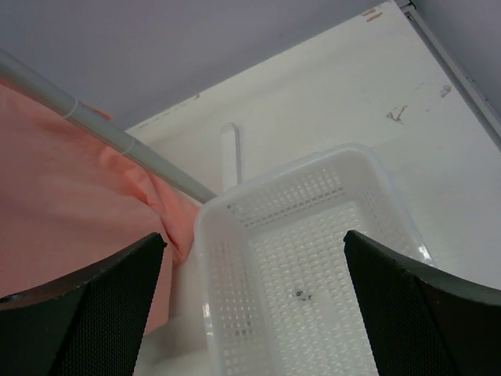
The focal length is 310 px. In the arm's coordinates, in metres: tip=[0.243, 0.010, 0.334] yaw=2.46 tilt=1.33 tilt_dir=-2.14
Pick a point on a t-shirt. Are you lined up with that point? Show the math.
T-shirt: pixel (71, 184)
Where the gripper would land, going straight down: (352, 297)
Gap right in the image ~ -0.343 m
Gap up in the image ~ 0.147 m
Image right, in the arm's axes = (cos(yaw), sin(yaw)) = (cos(2.46), sin(2.46)) = (-0.777, 0.630)
Image up, in the arm's axes = (-sin(yaw), cos(yaw)) = (-0.630, -0.777)
Move = gap right * image right + gap up * image up = -0.343 * (-0.777, 0.630) + 0.147 * (-0.630, -0.777) = (0.174, -0.330) m
Goal = tip + move = (0.243, 0.010) + (0.174, -0.330) = (0.417, -0.320) m
Distance to move = sqrt(0.174**2 + (-0.330)**2) = 0.373 m
Lined up (within 0.02 m)? 0.373 >= 0.02, so no
